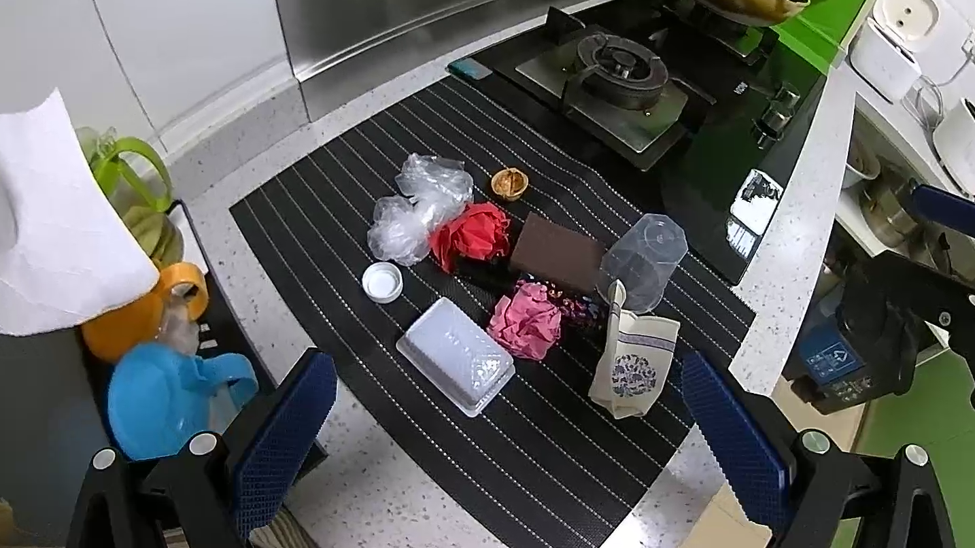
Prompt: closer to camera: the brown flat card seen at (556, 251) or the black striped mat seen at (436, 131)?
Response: The brown flat card

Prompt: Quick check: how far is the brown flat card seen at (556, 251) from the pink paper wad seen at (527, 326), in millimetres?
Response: 72 mm

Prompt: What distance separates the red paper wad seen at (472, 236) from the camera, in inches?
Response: 12.2 in

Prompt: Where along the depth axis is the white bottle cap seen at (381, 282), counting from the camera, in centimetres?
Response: 32.4 cm

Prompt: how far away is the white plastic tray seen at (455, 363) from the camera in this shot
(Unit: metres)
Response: 0.265 m

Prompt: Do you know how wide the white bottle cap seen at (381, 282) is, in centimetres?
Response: 3.5 cm

